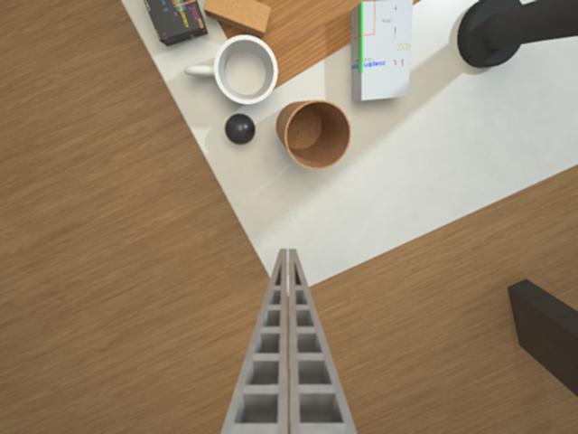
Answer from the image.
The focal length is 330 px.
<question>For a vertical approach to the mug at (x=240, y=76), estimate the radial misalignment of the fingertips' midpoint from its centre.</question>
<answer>0.11 m</answer>
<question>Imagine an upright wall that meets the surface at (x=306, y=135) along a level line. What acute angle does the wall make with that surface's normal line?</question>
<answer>0 degrees</answer>
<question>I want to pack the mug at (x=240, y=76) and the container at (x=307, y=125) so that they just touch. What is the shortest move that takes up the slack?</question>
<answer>0.03 m</answer>
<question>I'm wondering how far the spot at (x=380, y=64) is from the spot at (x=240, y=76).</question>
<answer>0.18 m</answer>
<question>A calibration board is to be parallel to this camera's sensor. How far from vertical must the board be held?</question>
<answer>69 degrees</answer>
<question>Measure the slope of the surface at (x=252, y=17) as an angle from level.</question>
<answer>0 degrees</answer>
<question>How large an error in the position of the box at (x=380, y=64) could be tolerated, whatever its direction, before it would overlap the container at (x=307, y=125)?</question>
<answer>0.05 m</answer>
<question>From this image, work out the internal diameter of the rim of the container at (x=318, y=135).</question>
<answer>0.07 m</answer>
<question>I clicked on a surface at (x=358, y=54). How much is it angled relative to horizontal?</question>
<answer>88 degrees</answer>
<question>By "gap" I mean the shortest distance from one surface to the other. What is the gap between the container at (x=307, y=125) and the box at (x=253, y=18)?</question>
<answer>0.09 m</answer>
